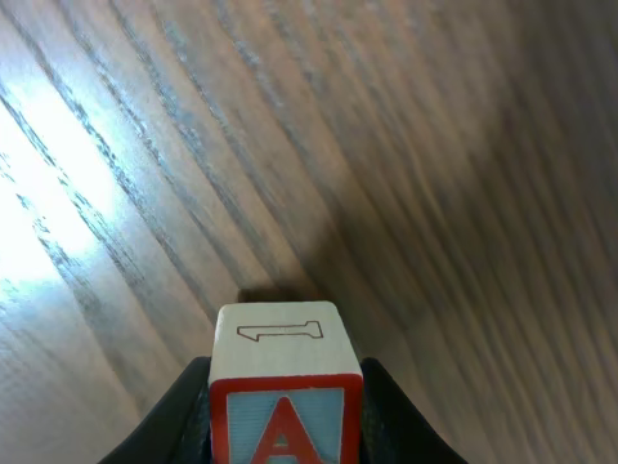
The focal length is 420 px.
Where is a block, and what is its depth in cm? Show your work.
Pixel: (286, 374)
Endpoints: (209, 382), (362, 382)
Span in pixels = 362 - 209 = 153 px
True span ~ 2.9 cm
Depth = focal length * true span / span in pixels = 420 * 2.9 / 153 = 8.0 cm
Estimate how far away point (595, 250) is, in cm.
11.3
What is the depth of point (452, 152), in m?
0.103
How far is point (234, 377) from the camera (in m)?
0.079
